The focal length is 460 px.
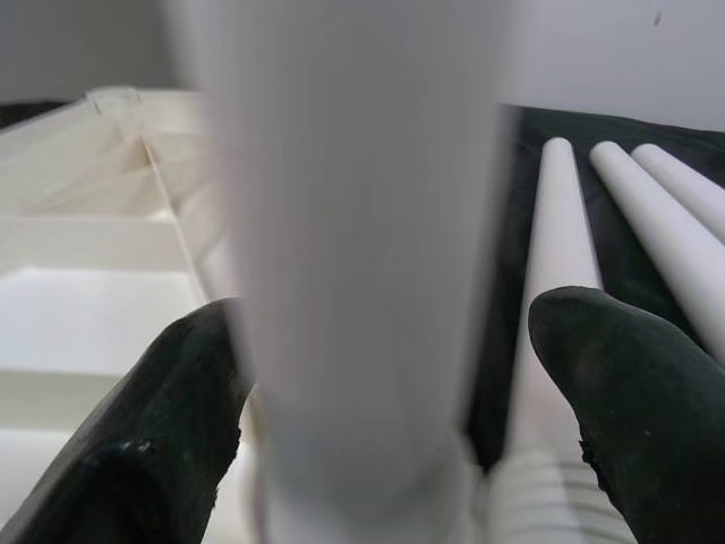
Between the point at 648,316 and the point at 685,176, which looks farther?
the point at 685,176

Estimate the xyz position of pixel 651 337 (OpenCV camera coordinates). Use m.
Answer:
(0.043, 0.011, 0.068)

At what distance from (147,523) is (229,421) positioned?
0.051 feet

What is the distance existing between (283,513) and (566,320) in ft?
0.20

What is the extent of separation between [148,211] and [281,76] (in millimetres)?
274

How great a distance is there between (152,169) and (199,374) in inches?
11.61

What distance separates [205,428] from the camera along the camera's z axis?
6.1 centimetres

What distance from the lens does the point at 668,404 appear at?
2.33 inches

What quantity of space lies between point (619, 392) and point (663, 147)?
17.32 inches

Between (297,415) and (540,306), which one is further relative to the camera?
(540,306)

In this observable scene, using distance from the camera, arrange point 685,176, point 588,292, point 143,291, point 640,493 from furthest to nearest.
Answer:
1. point 685,176
2. point 143,291
3. point 588,292
4. point 640,493

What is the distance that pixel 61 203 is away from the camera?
281mm

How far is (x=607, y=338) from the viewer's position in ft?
0.24

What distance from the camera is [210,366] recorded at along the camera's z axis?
0.07 m

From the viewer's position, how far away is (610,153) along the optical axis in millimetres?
380

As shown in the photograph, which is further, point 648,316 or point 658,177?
point 658,177

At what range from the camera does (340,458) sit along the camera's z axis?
6.8 centimetres

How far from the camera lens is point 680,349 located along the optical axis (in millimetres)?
66

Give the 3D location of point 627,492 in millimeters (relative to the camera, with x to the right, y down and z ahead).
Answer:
(37, 32, 64)

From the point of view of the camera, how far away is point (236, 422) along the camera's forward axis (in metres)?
0.07

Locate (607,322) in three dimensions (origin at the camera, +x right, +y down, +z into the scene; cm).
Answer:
(4.0, 0.9, 7.3)

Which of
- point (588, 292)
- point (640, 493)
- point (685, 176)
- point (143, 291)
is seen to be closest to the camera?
point (640, 493)

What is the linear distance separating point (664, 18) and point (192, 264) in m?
0.45
